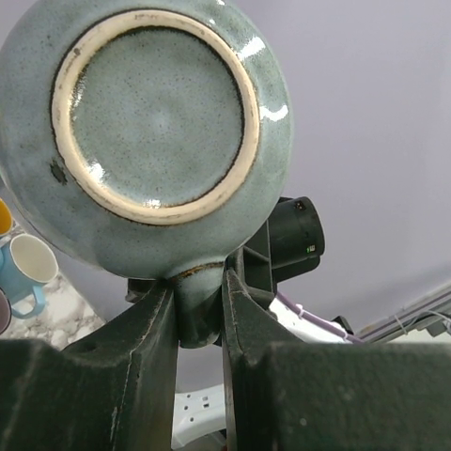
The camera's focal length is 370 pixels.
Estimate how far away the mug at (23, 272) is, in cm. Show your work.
Real span: about 8.7 cm
Edge pixels: (2, 248), (44, 295)
Span in pixels = sqrt((44 - 2)^2 + (295 - 248)^2) = 63 px
Distance from the camera = focal length * real span / span in pixels = 370 * 8.7 / 63 = 51.1 cm
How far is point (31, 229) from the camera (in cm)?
74.8
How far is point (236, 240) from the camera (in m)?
0.108
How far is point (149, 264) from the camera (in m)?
0.107
